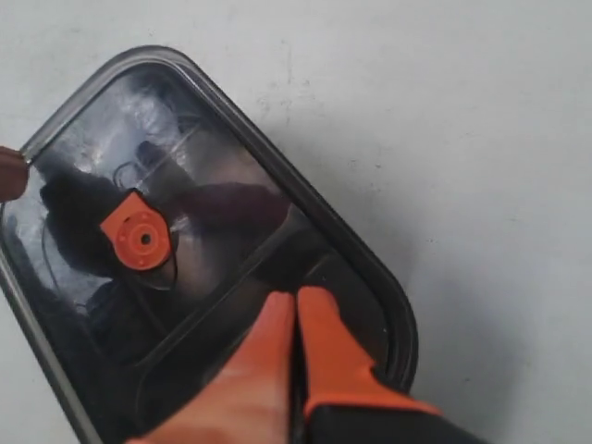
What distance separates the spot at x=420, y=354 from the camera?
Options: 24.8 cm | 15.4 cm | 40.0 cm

24.8 cm

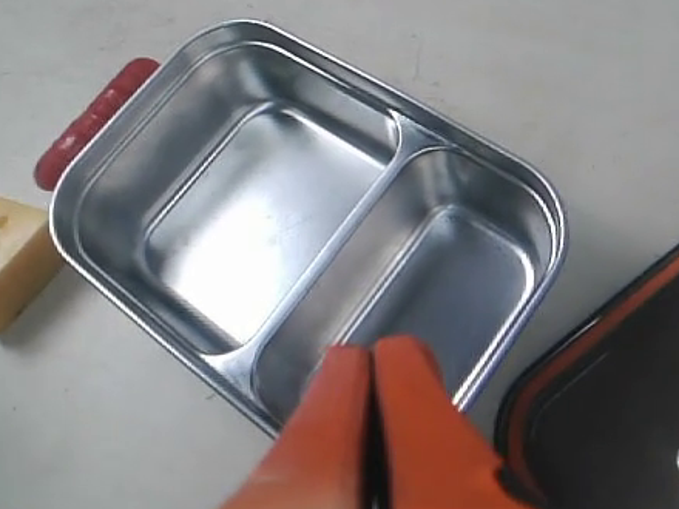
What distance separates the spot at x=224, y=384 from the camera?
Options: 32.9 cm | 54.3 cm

32.9 cm

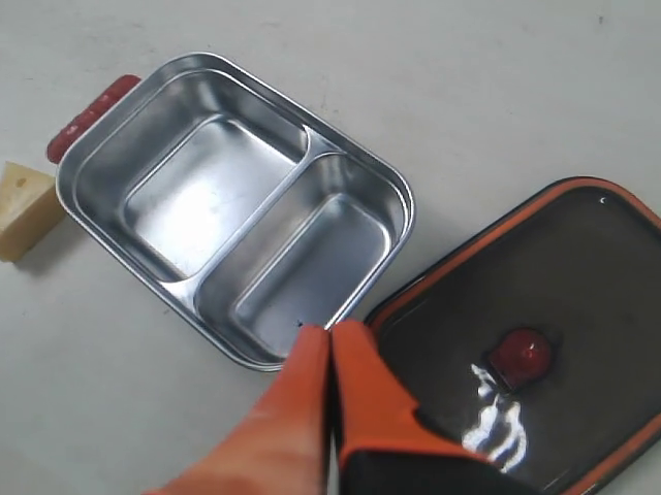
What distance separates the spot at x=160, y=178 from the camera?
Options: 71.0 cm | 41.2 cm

41.2 cm

